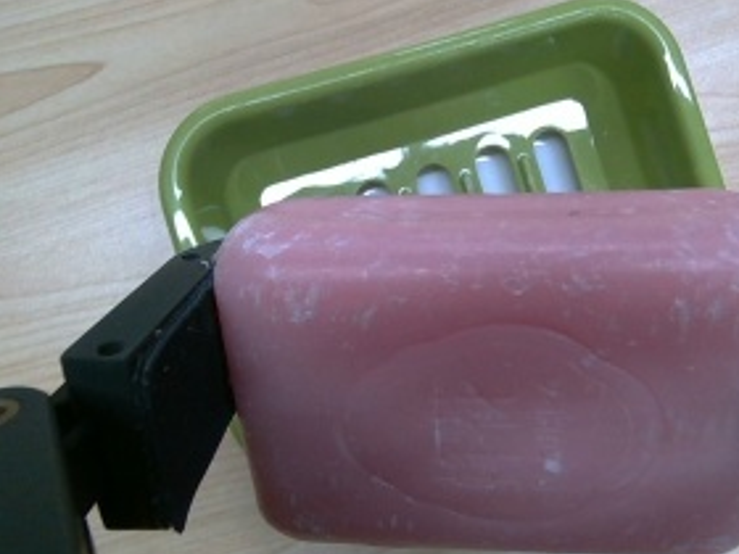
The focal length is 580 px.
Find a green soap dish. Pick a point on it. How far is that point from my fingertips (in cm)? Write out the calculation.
Where the fingertips would meet: at (479, 299), depth: about 11.4 cm
Green soap dish: at (426, 114), depth: about 15.5 cm
Ahead = object depth - fingertip depth = 15.5 - 11.4 = 4.1 cm
Right of the fingertips: about -1.1 cm
Down from the fingertips: about -4.7 cm
Straight-line distance = sqrt(ahead^2 + right^2 + down^2) = sqrt(4.1^2 + (-1.1)^2 + (-4.7)^2) = 6.3 cm
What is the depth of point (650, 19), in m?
0.136
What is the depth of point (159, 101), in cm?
16.5
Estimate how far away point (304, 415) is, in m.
0.080
